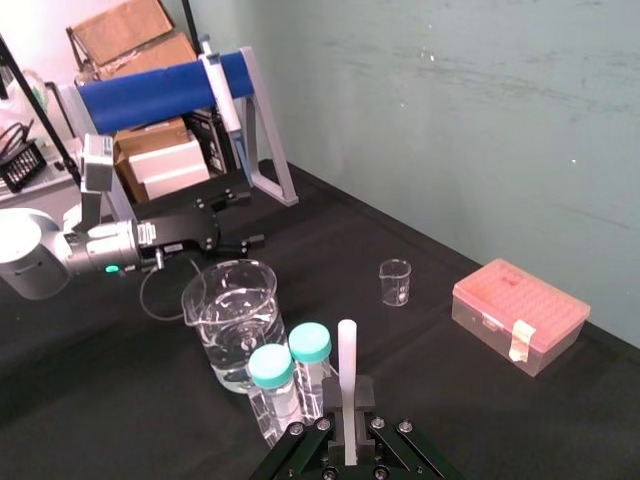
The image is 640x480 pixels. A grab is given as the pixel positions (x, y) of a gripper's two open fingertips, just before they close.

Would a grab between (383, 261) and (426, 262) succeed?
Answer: No

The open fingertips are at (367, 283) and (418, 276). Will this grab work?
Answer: Yes

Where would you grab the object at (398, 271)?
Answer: [[373, 285], [418, 286]]

